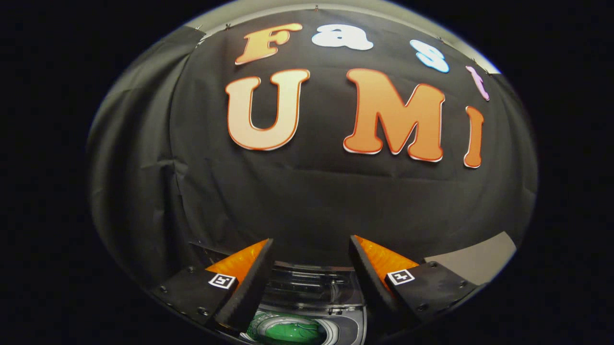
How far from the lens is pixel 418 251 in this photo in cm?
52.8

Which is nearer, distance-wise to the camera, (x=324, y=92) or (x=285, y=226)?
(x=324, y=92)

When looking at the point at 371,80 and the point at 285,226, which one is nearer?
the point at 371,80

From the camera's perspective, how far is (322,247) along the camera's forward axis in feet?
1.90

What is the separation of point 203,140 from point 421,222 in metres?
0.98

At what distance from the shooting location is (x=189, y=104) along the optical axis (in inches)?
18.96

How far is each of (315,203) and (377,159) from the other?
0.26m

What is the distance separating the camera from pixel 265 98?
464mm

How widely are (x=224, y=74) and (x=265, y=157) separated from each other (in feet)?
1.62

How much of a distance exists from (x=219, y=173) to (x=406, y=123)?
0.72 metres

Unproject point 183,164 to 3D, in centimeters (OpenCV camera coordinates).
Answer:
(-57.2, -7.3, 53.6)

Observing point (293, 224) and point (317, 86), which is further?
point (293, 224)

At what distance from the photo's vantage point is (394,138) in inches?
16.92

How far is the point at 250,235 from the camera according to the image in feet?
2.06

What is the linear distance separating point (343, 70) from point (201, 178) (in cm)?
74.3

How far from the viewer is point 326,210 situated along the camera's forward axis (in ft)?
1.73

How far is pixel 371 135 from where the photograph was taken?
43.8 cm

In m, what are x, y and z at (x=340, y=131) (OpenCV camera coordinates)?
(0.090, -0.165, 0.453)

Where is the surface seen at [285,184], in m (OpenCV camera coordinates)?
(-0.086, 0.023, 0.525)

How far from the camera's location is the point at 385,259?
89mm

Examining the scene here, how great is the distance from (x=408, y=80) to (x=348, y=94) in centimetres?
25.6
